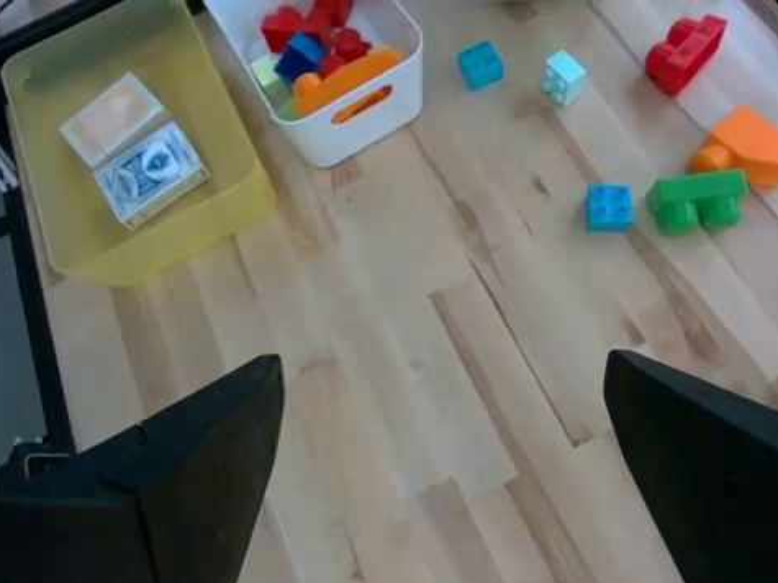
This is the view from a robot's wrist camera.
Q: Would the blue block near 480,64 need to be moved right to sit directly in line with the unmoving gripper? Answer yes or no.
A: no
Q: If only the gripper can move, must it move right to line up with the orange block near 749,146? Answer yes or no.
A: yes
